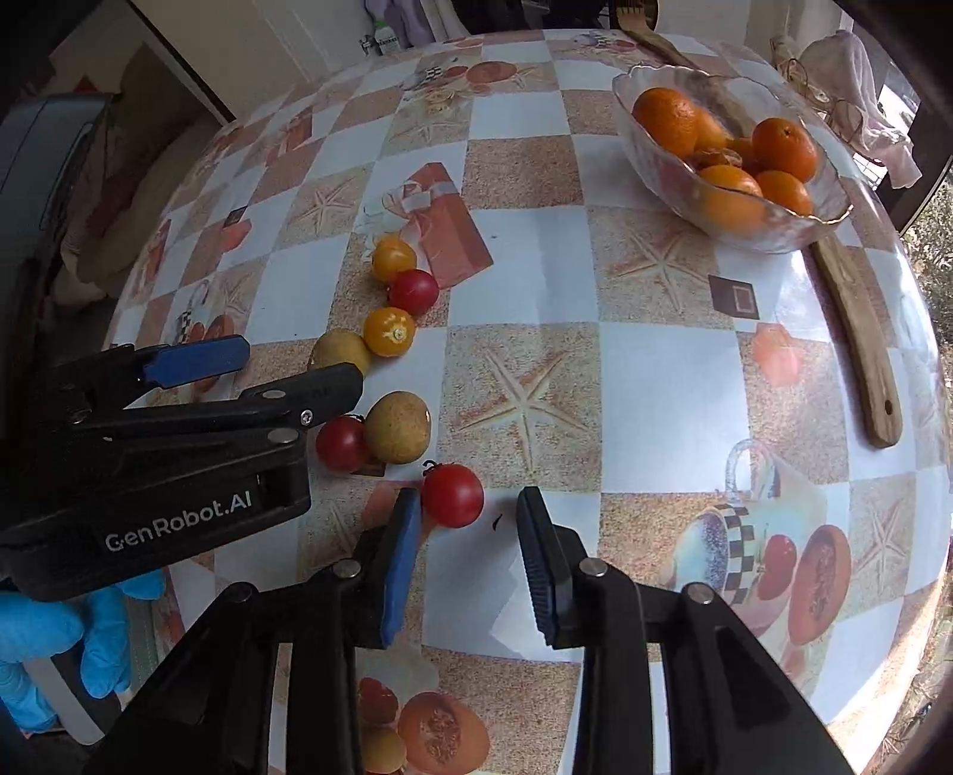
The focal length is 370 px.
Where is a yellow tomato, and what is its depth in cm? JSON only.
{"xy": [388, 329], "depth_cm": 14.0}
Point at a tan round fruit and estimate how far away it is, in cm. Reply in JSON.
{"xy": [398, 421], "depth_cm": 12.4}
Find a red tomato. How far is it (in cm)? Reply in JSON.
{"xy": [415, 291], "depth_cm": 14.4}
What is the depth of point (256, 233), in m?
0.21
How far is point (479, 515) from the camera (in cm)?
12.2
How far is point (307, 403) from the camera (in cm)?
10.4
